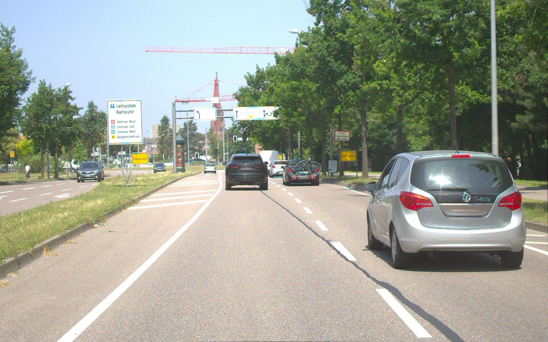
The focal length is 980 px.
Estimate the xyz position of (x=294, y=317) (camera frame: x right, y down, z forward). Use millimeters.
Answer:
(208, 1395, 9176)

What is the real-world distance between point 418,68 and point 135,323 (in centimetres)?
2778

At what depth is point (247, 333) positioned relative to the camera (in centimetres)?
832

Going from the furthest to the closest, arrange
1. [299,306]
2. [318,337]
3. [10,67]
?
[10,67]
[299,306]
[318,337]

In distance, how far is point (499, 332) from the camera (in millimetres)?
8441

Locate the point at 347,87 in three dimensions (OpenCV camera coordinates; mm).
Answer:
(4267, -4514, 55417)

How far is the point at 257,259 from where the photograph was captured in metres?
14.3

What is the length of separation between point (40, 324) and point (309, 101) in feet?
214

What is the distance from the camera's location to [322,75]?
55.1 meters

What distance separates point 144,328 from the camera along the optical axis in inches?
338

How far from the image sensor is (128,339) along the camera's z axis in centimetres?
808

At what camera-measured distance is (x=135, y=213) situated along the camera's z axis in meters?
25.0

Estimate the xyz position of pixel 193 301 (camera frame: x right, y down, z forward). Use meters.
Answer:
(-0.82, 1.37, 10.09)

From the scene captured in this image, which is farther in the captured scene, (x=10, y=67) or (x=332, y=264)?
(x=10, y=67)

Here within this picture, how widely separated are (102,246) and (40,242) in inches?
66.5

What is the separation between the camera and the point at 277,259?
14.2 m

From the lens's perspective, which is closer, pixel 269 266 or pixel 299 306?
pixel 299 306

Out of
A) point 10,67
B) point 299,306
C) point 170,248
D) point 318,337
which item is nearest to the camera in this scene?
point 318,337

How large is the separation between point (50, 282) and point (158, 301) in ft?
6.88

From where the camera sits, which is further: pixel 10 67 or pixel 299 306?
pixel 10 67

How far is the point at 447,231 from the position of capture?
11952 mm

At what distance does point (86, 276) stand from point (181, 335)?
4.24m

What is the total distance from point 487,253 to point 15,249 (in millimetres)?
6357
